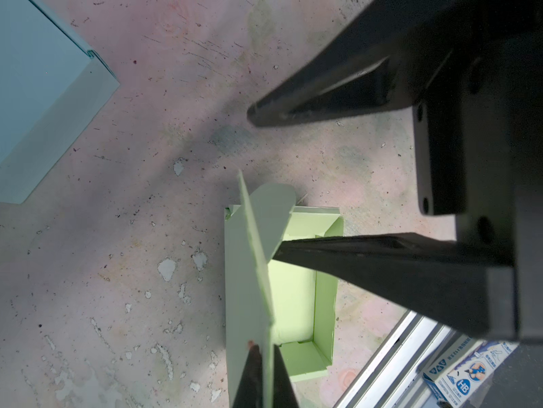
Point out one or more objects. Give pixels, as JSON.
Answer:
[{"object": "lid", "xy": [252, 264]}]

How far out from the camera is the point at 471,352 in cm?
26.8

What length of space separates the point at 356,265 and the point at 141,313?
24.4 cm

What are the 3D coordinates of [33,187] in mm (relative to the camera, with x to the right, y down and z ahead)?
(-234, -15, 217)

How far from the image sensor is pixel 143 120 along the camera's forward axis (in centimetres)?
23.8

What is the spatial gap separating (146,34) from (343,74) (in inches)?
9.87

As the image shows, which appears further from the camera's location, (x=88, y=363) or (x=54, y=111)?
(x=88, y=363)

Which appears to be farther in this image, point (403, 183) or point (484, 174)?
point (403, 183)

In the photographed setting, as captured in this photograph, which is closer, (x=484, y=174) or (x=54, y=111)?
(x=484, y=174)

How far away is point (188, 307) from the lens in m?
0.239

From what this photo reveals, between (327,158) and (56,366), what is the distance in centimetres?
35.5

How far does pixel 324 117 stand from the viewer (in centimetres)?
11.7

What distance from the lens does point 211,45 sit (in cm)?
25.2

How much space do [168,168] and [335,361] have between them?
280 mm

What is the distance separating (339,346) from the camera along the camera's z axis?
264 mm

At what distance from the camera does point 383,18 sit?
0.072 meters

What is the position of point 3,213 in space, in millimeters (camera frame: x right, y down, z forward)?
(-264, 8, 215)

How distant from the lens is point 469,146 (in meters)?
0.076
